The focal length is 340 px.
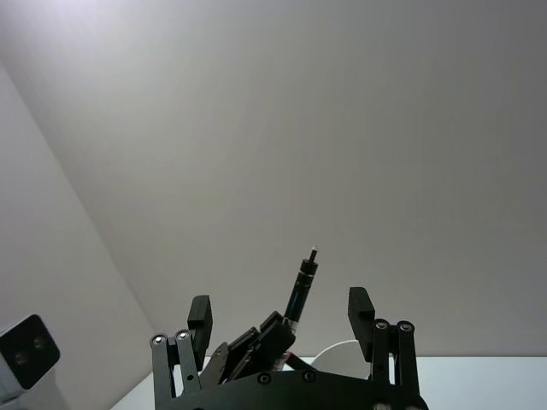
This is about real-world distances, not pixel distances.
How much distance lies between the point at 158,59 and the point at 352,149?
13.68 inches

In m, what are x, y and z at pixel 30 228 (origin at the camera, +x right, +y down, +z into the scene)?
(-0.491, 0.047, 0.678)

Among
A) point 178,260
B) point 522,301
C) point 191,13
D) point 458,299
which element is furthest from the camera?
point 178,260

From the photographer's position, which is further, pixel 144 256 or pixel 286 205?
pixel 144 256

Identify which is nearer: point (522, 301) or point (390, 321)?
point (522, 301)

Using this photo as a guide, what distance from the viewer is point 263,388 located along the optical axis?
0.365ft

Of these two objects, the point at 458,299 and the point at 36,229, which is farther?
the point at 36,229

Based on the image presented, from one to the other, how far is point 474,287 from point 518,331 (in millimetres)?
70

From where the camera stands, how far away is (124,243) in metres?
0.833

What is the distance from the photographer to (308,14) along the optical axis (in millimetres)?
385

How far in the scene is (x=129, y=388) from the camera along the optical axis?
776 millimetres

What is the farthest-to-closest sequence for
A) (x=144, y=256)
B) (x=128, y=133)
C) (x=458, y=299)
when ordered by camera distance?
(x=144, y=256)
(x=128, y=133)
(x=458, y=299)

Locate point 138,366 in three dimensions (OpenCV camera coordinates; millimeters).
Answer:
(-319, 386, 796)

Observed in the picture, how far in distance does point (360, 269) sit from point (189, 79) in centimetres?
38.7

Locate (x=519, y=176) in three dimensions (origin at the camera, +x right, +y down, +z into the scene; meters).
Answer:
(0.249, -0.029, 0.335)

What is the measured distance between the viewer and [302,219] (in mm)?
507

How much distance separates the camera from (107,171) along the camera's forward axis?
2.445 ft

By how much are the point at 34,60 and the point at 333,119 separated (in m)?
0.703

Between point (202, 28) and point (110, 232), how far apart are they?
55.2 cm

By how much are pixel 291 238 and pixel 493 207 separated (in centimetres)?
27.7

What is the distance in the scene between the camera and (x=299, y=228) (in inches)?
20.42

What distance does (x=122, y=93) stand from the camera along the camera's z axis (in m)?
0.615

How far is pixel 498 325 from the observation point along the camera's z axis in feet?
1.330
